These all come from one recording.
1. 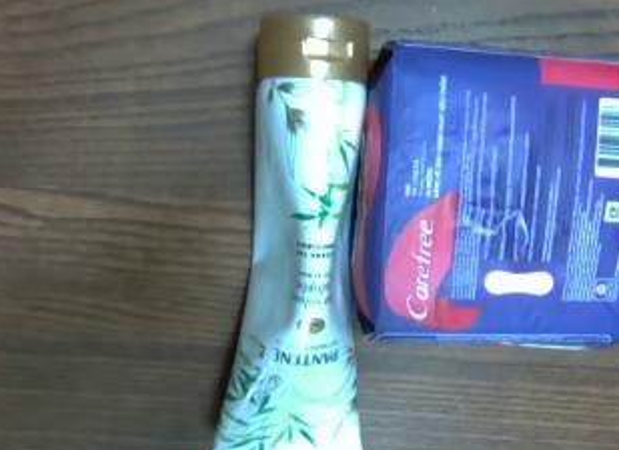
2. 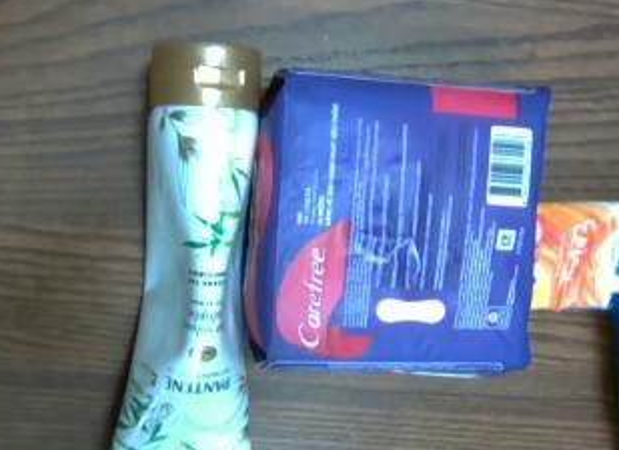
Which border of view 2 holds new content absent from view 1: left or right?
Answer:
Right
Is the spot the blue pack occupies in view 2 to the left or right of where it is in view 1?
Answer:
Left
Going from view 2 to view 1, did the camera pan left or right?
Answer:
Left
